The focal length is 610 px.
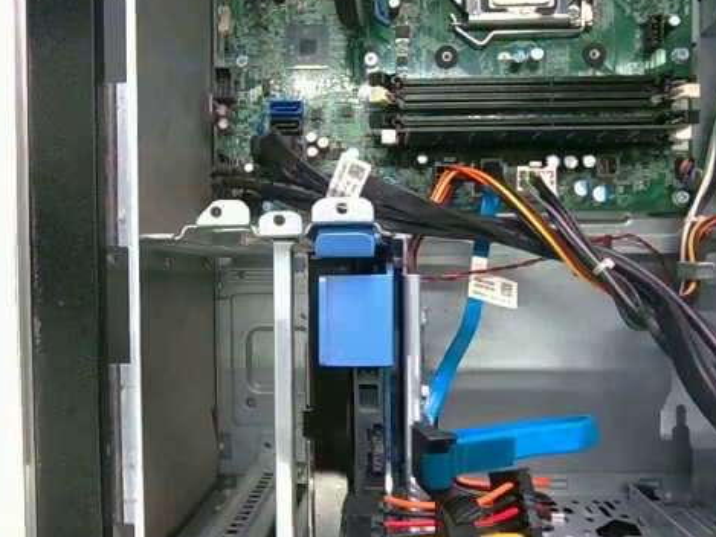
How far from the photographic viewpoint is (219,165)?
307 millimetres

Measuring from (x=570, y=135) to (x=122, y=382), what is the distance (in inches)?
8.87

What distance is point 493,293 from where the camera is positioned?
10.67 inches

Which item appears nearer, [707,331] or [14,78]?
[707,331]

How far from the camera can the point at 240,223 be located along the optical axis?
174mm

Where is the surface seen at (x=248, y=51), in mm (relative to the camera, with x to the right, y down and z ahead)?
(-57, -113, 320)

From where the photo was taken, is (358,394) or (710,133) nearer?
(358,394)

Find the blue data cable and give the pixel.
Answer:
[501, 447]

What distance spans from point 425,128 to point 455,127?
0.032 meters

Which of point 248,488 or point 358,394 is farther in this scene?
point 248,488

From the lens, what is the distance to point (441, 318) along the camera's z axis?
330mm

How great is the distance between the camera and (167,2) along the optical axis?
25.0 centimetres

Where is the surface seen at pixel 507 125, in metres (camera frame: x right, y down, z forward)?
(0.075, -0.071, 0.305)

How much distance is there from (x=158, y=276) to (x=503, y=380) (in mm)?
190

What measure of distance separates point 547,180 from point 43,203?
21.2 centimetres

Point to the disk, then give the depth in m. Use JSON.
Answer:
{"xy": [353, 316], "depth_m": 0.174}

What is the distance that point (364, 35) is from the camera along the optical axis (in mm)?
317

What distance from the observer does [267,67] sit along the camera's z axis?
0.319 meters

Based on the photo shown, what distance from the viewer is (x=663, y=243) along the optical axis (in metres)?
0.311
